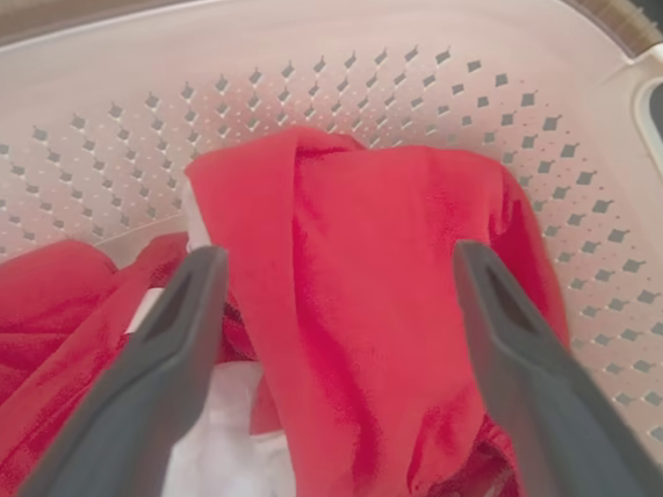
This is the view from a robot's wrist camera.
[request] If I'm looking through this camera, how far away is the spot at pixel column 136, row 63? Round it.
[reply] 20 centimetres
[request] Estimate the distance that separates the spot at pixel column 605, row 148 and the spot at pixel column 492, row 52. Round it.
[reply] 6 centimetres
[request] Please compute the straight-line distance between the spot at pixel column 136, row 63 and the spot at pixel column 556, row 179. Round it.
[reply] 17 centimetres
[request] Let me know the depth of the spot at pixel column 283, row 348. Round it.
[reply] 17 centimetres
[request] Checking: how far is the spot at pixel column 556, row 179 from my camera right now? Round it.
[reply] 22 centimetres
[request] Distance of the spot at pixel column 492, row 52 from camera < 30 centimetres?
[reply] Yes
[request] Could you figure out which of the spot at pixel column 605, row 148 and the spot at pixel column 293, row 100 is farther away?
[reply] The spot at pixel column 293, row 100
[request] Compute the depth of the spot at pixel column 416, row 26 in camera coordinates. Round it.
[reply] 21 centimetres
